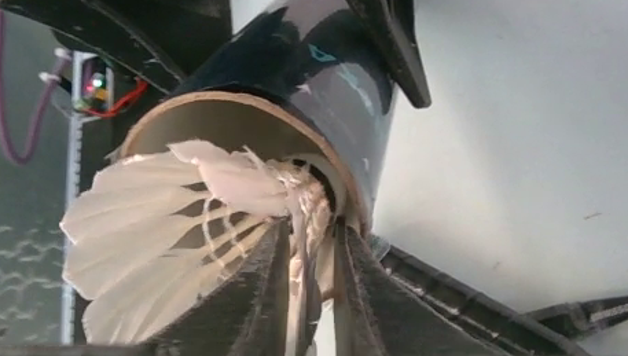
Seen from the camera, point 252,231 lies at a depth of 15.6 cm.
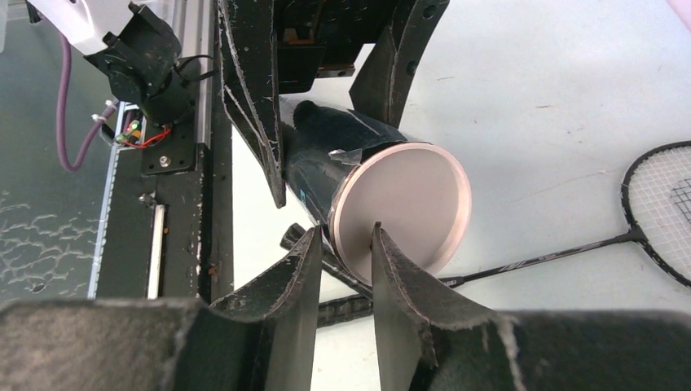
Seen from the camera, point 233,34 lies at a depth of 15.5 cm.
